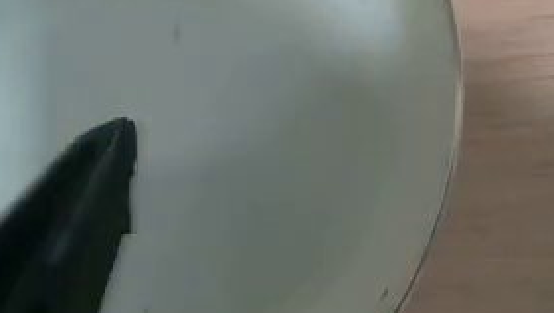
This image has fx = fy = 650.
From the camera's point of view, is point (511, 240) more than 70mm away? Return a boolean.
True

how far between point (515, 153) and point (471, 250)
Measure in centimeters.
2.2cm.

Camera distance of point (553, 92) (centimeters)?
12.9cm.

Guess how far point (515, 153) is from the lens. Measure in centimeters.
13.1cm.

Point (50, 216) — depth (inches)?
3.9in.

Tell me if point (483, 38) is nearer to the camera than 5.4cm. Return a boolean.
False

